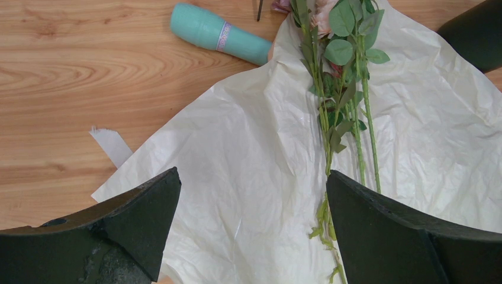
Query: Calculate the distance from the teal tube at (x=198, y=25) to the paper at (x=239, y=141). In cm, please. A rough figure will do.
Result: 15 centimeters.
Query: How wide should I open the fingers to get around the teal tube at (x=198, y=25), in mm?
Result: 35 millimeters.
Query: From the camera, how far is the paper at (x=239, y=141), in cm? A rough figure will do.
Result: 29 centimeters.
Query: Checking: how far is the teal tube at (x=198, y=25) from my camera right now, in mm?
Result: 303 millimeters.
